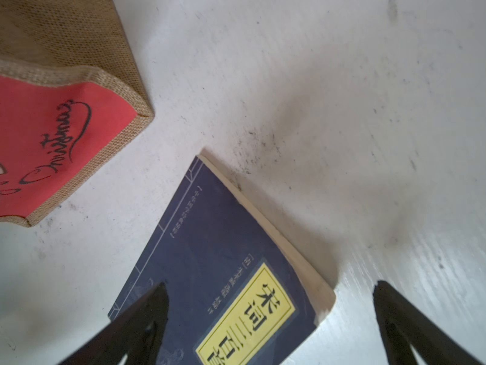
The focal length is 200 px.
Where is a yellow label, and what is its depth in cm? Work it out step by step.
Location: (260, 309)
Endpoints: (227, 308), (267, 339)
Size in the image = sqrt((267 - 227)^2 + (339 - 308)^2) = 51 px
True size: about 3.5 cm
Depth = focal length * true size / size in the image = 200 * 3.5 / 51 = 13.7 cm
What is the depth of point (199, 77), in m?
0.166
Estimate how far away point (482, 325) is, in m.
0.104
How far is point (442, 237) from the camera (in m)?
0.110
